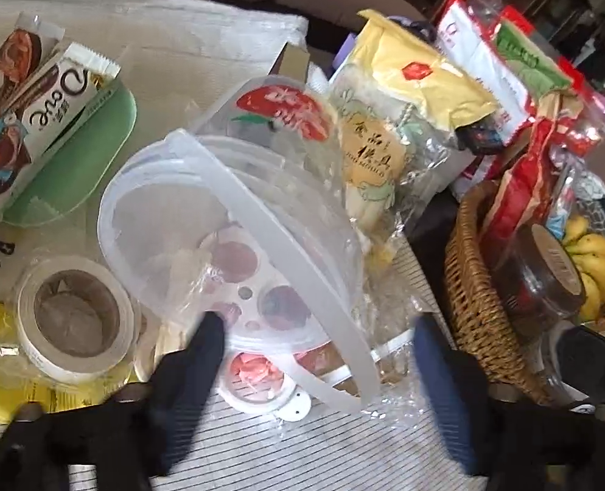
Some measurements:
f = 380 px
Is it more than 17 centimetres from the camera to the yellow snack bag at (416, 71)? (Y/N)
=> Y
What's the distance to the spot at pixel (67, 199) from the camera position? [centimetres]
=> 18.3 centimetres
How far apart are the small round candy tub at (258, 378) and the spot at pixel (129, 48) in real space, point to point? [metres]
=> 0.337 metres
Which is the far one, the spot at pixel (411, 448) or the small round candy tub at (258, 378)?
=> The spot at pixel (411, 448)
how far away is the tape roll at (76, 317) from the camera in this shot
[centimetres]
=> 15.3 centimetres
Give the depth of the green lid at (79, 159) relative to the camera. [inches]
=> 7.5 inches
